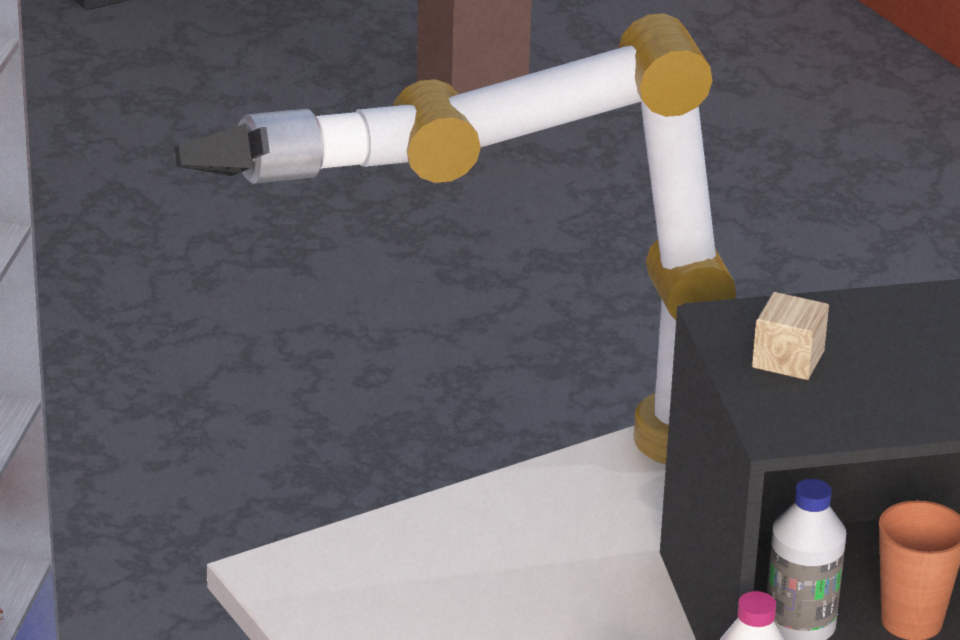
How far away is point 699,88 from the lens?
8.817ft

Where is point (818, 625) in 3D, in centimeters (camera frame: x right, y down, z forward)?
(29.0, 26.2, 265.7)

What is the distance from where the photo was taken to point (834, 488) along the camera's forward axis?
2.791 meters

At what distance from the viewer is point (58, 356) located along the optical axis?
4.241 m

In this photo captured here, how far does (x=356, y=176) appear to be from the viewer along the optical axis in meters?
4.675

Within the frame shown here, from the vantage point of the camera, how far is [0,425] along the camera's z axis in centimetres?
331.6

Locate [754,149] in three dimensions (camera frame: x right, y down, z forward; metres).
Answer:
(0.423, -0.263, 4.776)

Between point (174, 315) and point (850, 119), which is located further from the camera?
point (850, 119)

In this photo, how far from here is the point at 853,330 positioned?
262.3 cm

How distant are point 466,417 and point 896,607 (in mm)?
1535

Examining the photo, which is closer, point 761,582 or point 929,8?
point 761,582

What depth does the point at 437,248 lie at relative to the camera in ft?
14.782

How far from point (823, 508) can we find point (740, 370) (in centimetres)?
14.5

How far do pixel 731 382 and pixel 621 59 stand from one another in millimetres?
322

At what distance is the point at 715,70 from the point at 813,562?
8.042ft

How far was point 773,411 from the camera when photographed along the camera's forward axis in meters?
2.518

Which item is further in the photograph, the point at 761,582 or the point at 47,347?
the point at 47,347
